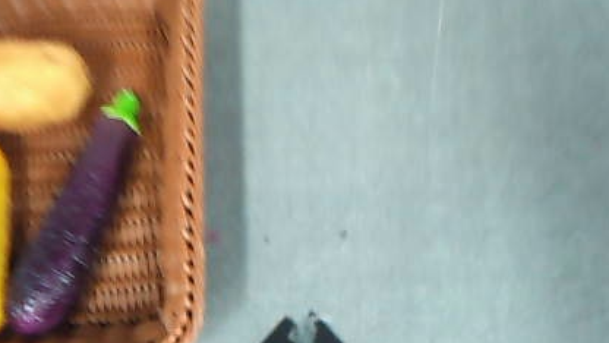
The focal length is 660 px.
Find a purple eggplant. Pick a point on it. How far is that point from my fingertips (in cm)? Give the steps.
Where the fingertips would meet: at (308, 332), depth ≈ 13.4 cm
Purple eggplant: at (73, 226), depth ≈ 40.8 cm
Forward = object depth − fingertip depth = 40.8 − 13.4 = 27.4 cm
Right of the fingertips ≈ -14.5 cm
Down from the fingertips ≈ -1.2 cm
Total distance = √(forward² + right² + down²) = √(27.4² + (-14.5)² + (-1.2)²) = 31.0 cm
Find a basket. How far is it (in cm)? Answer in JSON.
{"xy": [182, 147], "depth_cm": 40.8}
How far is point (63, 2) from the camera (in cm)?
47.3
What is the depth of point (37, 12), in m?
0.478
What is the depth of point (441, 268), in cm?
45.4
